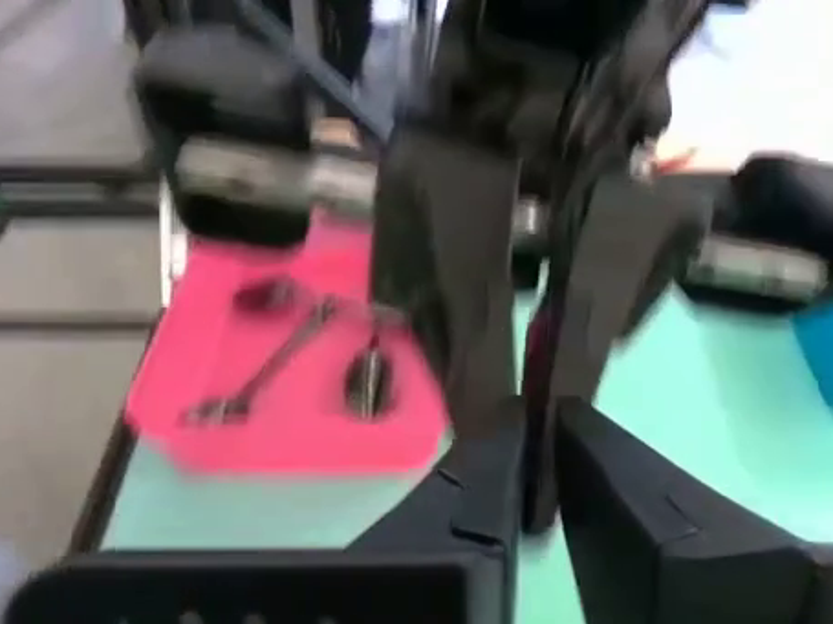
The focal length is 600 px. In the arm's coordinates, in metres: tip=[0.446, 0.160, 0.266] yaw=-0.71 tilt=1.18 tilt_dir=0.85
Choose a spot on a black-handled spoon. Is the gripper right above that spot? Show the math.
Black-handled spoon: pixel (540, 357)
Spot straight below the gripper: below the picture
Gap right in the picture: about -0.001 m
Gap up in the picture: about 0.019 m
Picture right, in the arm's axes = (cos(yaw), sin(yaw)) = (cos(-0.71), sin(-0.71)) = (0.758, -0.652)
Picture up, in the arm's axes = (-sin(yaw), cos(yaw)) = (0.652, 0.758)
Move = gap right * picture right + gap up * picture up = -0.001 * (0.758, -0.652) + 0.019 * (0.652, 0.758) = (0.012, 0.015) m
Target = tip + move = (0.446, 0.160) + (0.012, 0.015) = (0.458, 0.175) m
Distance to move = sqrt(0.012^2 + 0.015^2) = 0.019 m
Lined up (within 0.02 m)? 0.019 < 0.02, so yes
